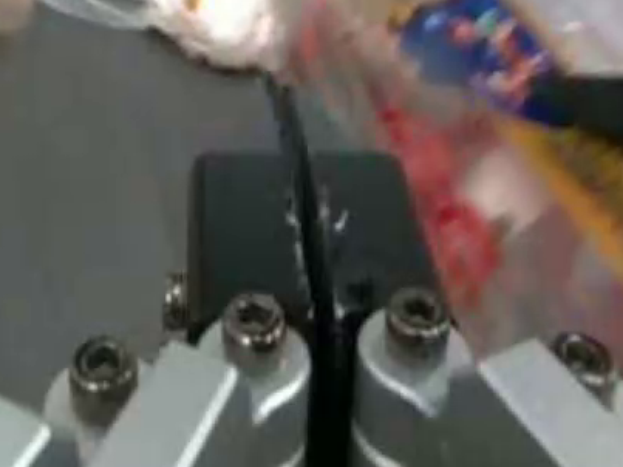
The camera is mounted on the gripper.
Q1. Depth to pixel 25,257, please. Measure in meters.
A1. 0.206 meters.

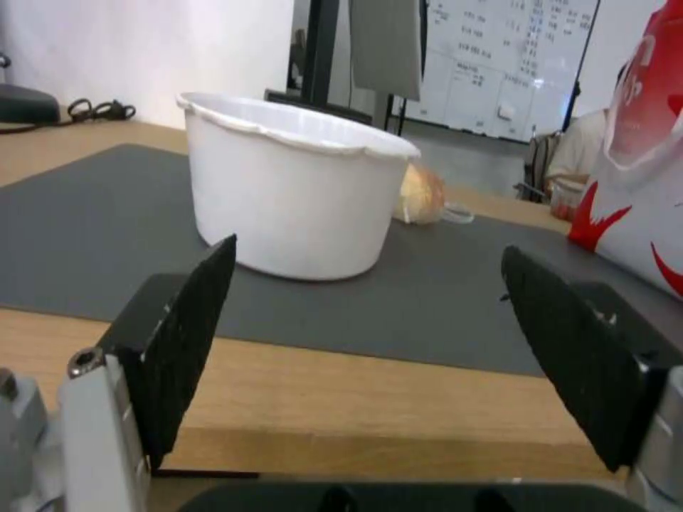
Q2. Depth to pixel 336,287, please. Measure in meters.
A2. 0.291 meters.

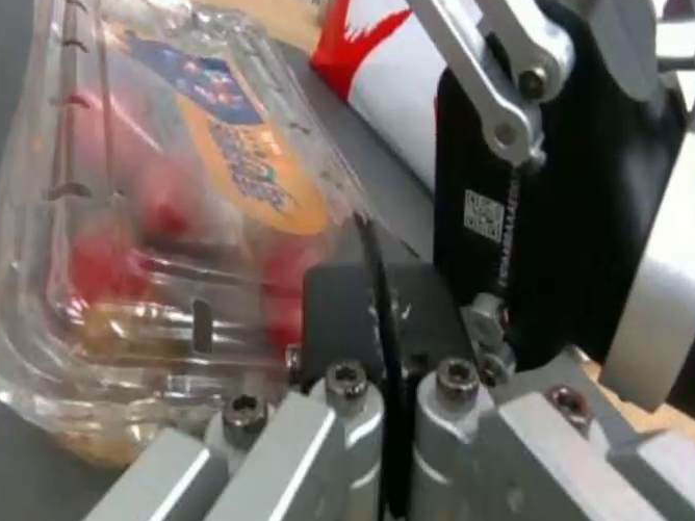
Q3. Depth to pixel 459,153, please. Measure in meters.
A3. 0.119 meters.

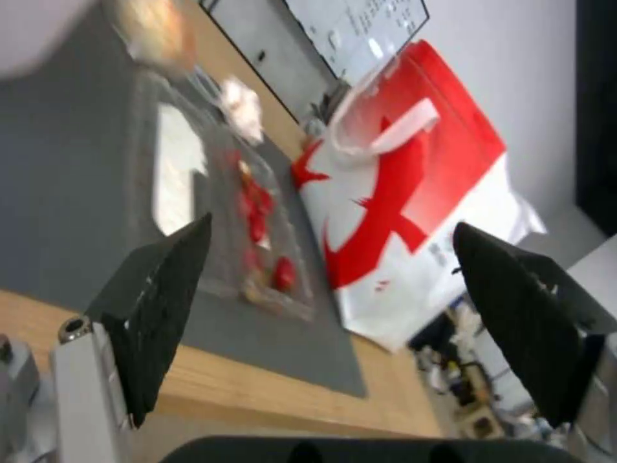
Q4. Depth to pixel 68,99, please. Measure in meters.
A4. 0.240 meters.

